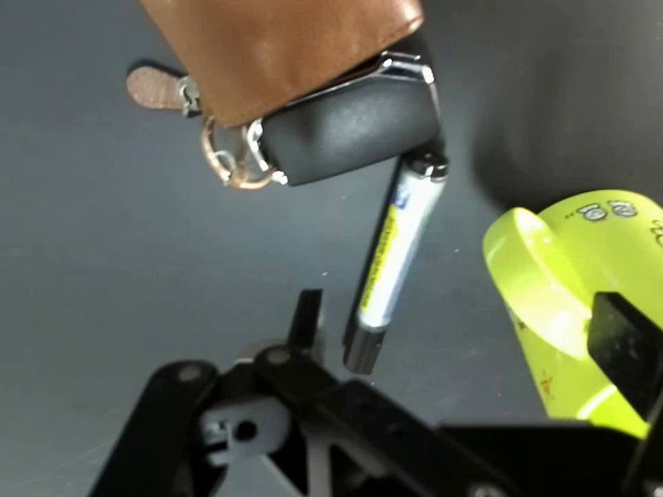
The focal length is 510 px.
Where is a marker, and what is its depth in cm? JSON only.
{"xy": [420, 183], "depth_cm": 20.7}
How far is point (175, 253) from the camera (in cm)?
24.0
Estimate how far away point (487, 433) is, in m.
0.09
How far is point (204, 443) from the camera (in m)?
0.10
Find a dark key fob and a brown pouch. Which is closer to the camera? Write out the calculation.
Dark key fob: pixel (352, 125), depth ≈ 19.3 cm
Brown pouch: pixel (263, 49), depth ≈ 16.0 cm
Comparison: 16.0 < 19.3
Answer: brown pouch
